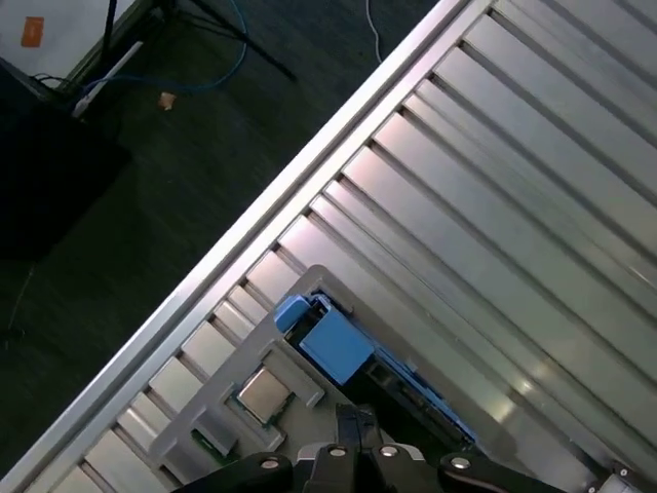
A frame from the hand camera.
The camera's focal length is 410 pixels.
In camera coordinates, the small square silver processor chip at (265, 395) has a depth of 31.2 cm.
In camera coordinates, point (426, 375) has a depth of 32.0 cm.
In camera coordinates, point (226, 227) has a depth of 114.5 cm.
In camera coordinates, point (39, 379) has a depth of 112.9 cm.
